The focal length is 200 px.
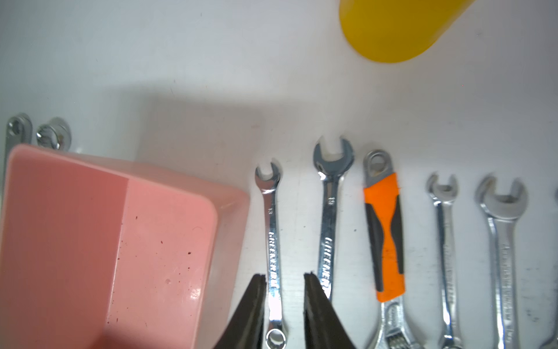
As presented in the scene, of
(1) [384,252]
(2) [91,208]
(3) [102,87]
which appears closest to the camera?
(1) [384,252]

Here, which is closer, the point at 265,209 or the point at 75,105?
the point at 265,209

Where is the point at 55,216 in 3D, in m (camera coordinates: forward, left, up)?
(0.164, 0.187, -0.034)

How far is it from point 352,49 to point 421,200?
14.2 cm

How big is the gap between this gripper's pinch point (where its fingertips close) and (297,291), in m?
0.113

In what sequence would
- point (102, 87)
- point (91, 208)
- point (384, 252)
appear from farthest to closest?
point (102, 87) → point (91, 208) → point (384, 252)

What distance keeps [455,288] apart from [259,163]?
0.204m

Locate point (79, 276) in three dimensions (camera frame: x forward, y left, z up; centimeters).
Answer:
(18.0, 18.4, -8.8)

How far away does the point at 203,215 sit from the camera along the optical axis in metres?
0.200

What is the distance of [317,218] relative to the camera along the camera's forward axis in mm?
188

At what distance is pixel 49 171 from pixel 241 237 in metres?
0.164

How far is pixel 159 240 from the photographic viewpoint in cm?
20.8

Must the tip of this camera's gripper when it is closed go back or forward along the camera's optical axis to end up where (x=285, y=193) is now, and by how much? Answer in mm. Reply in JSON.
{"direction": "forward", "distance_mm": 96}

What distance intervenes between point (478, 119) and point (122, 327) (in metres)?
0.402

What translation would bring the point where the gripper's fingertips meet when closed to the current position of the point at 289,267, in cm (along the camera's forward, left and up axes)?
(9.7, -1.0, -3.5)

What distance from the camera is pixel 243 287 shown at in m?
0.198

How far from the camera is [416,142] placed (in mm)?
174

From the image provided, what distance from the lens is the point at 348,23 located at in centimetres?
16.9

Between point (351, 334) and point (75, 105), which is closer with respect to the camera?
point (351, 334)

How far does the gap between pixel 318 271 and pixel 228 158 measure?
136 millimetres

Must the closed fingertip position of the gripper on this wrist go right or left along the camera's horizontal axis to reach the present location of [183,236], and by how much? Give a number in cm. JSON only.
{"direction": "left", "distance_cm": 10.0}

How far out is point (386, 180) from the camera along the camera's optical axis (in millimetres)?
165

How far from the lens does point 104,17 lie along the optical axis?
0.220 m

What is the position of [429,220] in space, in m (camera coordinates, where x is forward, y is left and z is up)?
(0.174, -0.134, -0.038)

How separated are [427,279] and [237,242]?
0.174 m

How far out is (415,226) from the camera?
17.6 cm
